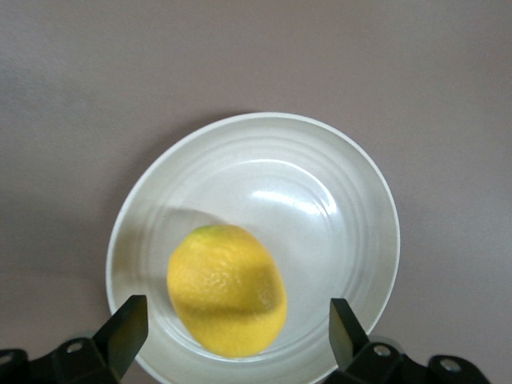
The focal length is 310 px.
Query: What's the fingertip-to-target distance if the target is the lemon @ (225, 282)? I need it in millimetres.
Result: 21mm
